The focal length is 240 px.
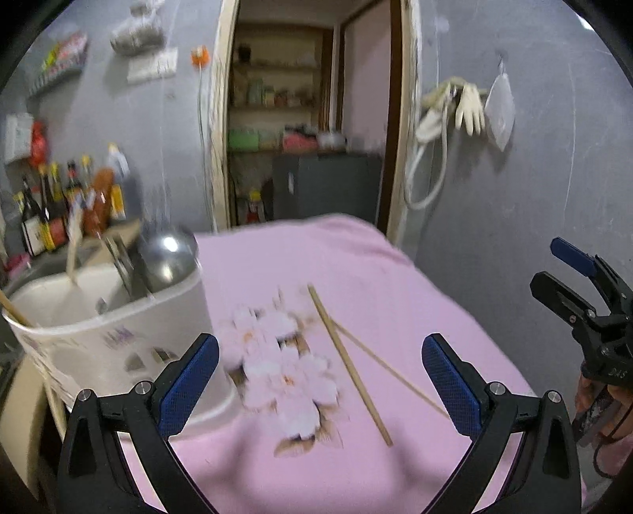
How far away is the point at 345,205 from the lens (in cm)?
127.5

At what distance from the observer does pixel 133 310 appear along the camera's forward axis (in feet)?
0.29

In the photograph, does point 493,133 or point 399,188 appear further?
point 399,188

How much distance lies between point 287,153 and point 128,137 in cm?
85.1

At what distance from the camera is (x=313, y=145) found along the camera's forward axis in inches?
62.69

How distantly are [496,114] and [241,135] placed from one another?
5.515ft

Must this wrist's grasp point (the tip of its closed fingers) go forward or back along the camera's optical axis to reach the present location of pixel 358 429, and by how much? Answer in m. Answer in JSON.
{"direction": "forward", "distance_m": 0.032}

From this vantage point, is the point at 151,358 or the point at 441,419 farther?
the point at 441,419

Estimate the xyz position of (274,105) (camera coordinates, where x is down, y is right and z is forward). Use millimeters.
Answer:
(-1324, -356, 1660)

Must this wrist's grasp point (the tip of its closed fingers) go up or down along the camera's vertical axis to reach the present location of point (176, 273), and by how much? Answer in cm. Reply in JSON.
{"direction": "up", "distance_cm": 3.1}

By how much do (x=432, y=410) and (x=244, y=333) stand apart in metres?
0.21

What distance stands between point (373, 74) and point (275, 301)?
60.63 inches

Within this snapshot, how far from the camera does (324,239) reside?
17.83 inches

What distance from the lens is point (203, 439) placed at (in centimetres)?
13.8

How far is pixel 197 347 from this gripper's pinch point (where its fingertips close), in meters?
0.07

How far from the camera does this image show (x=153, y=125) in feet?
1.70

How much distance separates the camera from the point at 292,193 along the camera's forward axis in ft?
4.00

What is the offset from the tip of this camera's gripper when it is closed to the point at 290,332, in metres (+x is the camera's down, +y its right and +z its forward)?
(0.037, -0.029, 0.128)

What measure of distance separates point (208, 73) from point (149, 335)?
78.2cm

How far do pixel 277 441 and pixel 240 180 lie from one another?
6.661ft

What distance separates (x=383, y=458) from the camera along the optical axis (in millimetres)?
137

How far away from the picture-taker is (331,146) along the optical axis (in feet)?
4.53

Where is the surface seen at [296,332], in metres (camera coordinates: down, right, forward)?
(0.072, -0.023, 0.260)

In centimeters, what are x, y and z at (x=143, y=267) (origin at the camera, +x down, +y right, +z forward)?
(0.0, -10.8, 12.1)

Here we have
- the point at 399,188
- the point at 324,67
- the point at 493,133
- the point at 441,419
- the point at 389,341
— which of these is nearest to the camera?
the point at 441,419

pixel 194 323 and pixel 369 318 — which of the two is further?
pixel 369 318

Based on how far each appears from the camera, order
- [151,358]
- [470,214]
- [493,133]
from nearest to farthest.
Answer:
[151,358] → [493,133] → [470,214]
